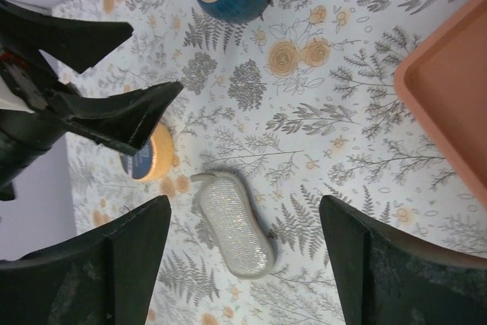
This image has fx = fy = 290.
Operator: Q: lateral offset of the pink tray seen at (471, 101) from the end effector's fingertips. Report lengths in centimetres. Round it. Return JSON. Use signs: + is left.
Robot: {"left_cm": -18}
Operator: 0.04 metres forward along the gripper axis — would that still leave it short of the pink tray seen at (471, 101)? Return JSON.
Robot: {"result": true}
